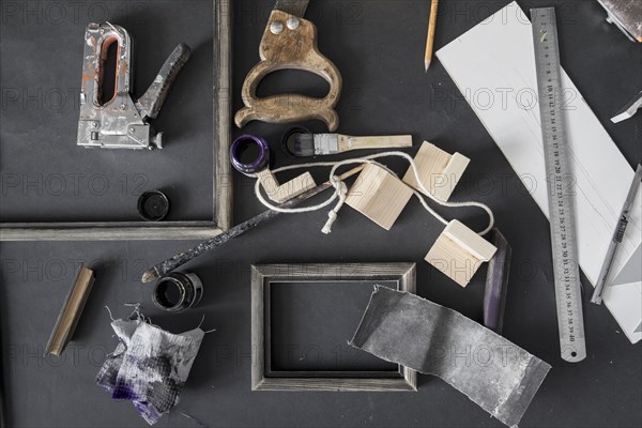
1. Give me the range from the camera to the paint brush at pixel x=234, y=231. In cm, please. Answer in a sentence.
Relative to the camera, the paint brush at pixel x=234, y=231 sits at a depth of 96.0 centimeters.
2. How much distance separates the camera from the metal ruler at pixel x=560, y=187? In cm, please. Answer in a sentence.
The metal ruler at pixel x=560, y=187 appears at a camera distance of 97.9 centimeters.
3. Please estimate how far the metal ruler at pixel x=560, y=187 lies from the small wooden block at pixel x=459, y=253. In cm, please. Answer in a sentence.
The Euclidean distance from the metal ruler at pixel x=560, y=187 to the small wooden block at pixel x=459, y=253 measures 14.8 centimeters.
